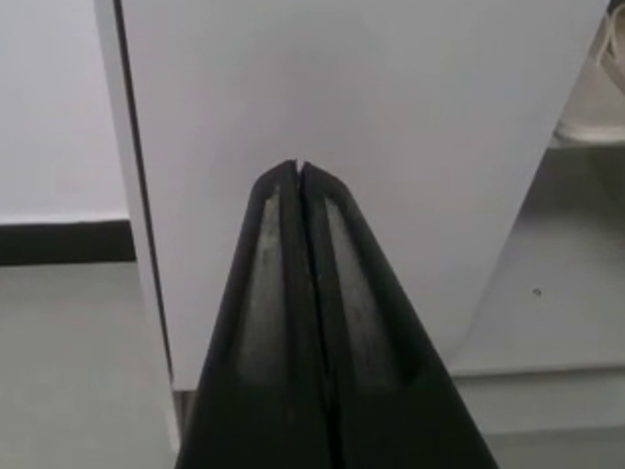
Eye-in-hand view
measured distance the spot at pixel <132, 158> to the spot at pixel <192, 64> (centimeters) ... 6.3
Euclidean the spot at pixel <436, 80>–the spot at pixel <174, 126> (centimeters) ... 13.4
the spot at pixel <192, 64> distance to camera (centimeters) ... 29.8
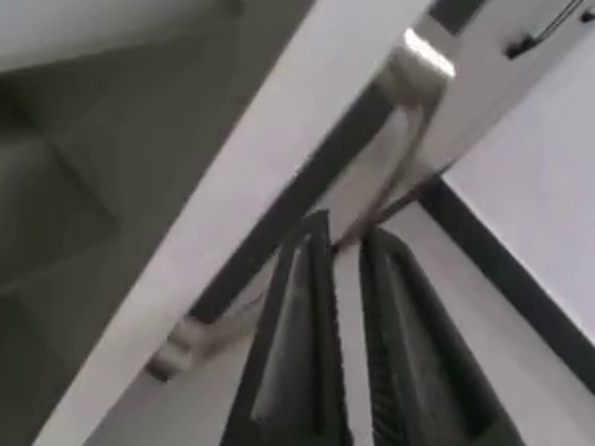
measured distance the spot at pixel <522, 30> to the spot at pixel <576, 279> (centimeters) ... 51.8
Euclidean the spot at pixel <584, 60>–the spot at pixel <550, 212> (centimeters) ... 23.2
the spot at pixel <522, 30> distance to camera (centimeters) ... 64.4
